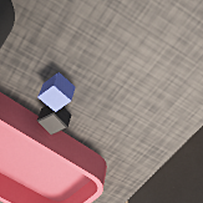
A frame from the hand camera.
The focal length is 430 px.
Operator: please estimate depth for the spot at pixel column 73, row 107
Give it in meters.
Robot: 0.457 m
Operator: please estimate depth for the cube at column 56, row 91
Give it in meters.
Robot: 0.418 m
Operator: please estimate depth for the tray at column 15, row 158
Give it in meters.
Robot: 0.511 m
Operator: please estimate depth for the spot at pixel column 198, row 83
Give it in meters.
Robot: 0.416 m
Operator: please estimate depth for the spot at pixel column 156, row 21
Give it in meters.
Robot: 0.383 m
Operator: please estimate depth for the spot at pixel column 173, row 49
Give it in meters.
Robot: 0.397 m
